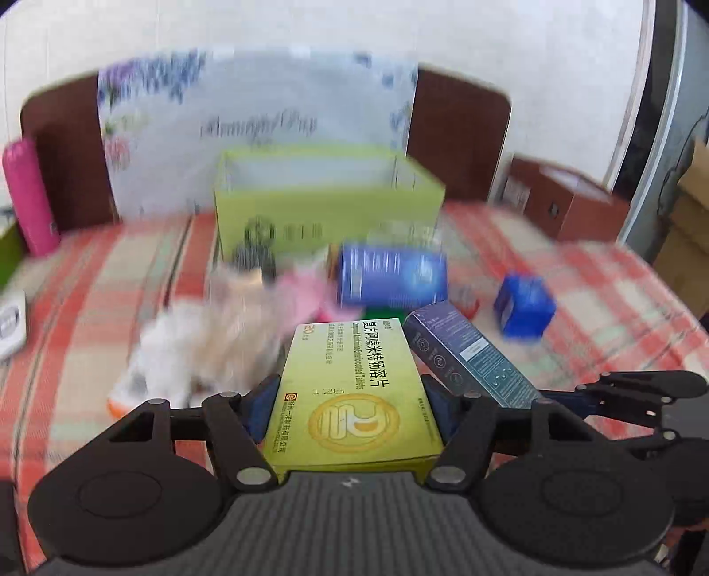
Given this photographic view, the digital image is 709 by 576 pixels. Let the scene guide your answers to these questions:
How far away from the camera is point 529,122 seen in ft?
1.797

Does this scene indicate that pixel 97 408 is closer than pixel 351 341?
No

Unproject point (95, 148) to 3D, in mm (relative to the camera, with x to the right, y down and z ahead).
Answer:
(-380, -226, 341)

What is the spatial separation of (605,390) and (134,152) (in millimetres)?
591

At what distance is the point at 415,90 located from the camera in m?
0.440

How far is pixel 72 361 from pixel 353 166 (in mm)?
470

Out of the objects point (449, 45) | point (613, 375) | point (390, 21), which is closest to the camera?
point (613, 375)

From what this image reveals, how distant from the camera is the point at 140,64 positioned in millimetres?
295

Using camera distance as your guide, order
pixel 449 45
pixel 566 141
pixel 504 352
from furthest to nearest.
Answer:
pixel 566 141, pixel 449 45, pixel 504 352

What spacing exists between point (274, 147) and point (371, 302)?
0.993 ft

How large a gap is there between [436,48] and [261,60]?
0.285 meters

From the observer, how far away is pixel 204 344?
0.802ft

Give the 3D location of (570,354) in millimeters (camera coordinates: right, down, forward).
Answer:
(267, 66, 330)

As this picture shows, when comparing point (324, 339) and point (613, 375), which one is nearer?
point (324, 339)

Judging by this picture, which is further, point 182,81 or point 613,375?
point 182,81

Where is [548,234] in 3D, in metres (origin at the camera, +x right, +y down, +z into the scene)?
(0.376, -0.124, 0.536)

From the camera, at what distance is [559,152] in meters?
0.617

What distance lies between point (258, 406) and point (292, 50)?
0.460 metres

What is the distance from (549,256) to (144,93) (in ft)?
2.244

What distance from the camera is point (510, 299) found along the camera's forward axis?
329 mm

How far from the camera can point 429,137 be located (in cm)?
50.3

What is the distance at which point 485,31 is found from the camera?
15.75 inches

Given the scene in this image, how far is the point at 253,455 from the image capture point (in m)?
0.069
